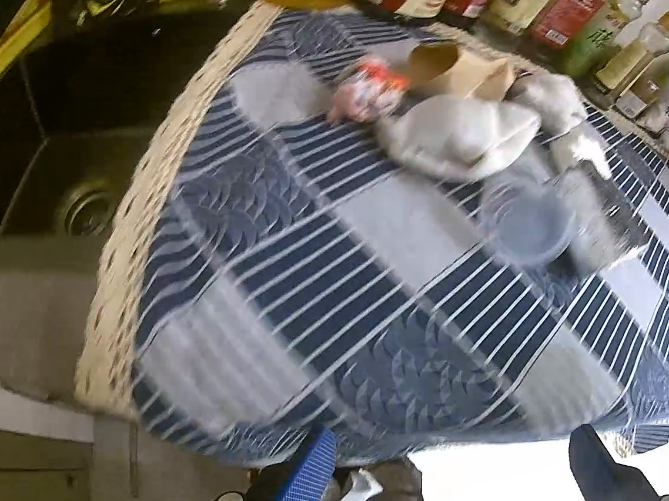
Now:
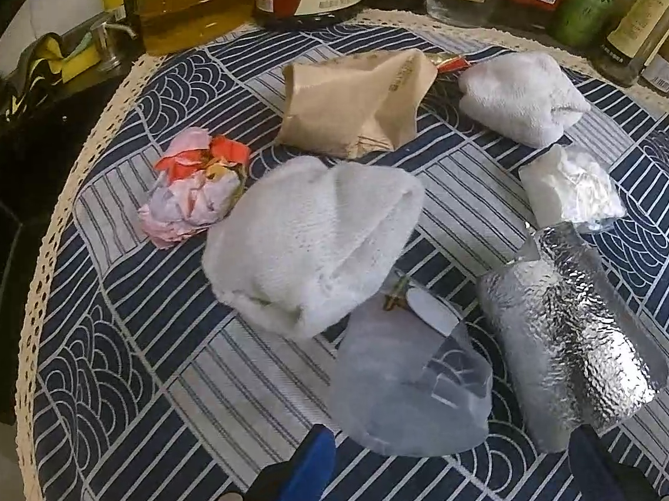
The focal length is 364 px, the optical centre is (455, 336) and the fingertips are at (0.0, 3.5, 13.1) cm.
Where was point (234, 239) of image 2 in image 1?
[427, 117]
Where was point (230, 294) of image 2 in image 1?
[412, 150]
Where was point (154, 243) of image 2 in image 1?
[329, 117]
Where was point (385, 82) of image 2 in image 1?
[488, 72]
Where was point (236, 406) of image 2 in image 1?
[395, 226]
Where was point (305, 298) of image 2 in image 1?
[482, 153]
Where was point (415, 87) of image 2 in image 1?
[505, 80]
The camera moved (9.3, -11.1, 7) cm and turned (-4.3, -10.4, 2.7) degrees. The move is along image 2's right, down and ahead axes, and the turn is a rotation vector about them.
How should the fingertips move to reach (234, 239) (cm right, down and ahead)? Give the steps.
In image 1: (427, 117)
Lens distortion: too large to triangulate
Estimated depth ≈ 11.1 cm
Right of the camera ≈ -8.0 cm
Down from the camera ≈ -3.5 cm
Offset = (right, down, depth) - fingertips = (-8.0, -3.5, 11.1) - (0.0, 3.5, 13.1) = (-8.0, -7.0, -2.0) cm
Would closing now pinch that exact spot? no
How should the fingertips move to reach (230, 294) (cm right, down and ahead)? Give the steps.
In image 1: (412, 150)
Lens distortion: too large to triangulate
Estimated depth ≈ 12.1 cm
Right of the camera ≈ -8.7 cm
Down from the camera ≈ -1.6 cm
Offset = (right, down, depth) - fingertips = (-8.7, -1.6, 12.1) - (0.0, 3.5, 13.1) = (-8.7, -5.1, -1.0) cm
Would closing now pinch that exact spot? no
